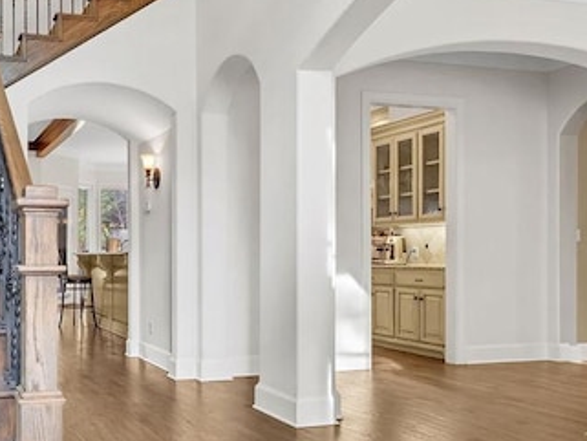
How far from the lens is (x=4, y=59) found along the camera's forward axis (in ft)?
19.2

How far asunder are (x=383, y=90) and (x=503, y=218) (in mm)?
1697

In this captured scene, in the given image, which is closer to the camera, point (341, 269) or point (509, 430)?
point (509, 430)

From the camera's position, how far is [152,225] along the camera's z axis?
744cm

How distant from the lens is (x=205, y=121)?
6.45 metres

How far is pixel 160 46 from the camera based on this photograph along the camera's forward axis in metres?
6.32

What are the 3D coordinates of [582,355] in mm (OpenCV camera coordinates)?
(2639, 1240, 8075)

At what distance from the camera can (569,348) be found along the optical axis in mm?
8021

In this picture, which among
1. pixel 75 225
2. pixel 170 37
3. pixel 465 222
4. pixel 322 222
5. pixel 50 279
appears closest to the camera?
pixel 50 279

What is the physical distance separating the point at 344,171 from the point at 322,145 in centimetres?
248

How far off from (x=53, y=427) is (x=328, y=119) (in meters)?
2.89

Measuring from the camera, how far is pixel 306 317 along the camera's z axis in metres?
4.91

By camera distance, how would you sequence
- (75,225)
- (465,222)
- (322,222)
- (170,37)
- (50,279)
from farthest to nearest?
(75,225), (465,222), (170,37), (322,222), (50,279)

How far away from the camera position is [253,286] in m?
6.79

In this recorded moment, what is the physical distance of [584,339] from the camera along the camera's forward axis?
8.19 metres

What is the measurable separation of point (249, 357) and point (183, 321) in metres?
0.64

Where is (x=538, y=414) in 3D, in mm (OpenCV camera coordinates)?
(1513, 1208, 5452)

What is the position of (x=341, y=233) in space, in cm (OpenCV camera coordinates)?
(41, 11, 735)

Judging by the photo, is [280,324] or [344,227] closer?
[280,324]

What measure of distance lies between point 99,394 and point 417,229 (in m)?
4.71

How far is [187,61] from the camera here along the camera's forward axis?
6419mm

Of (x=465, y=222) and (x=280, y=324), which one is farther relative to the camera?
(x=465, y=222)

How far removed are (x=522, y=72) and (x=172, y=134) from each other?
352cm
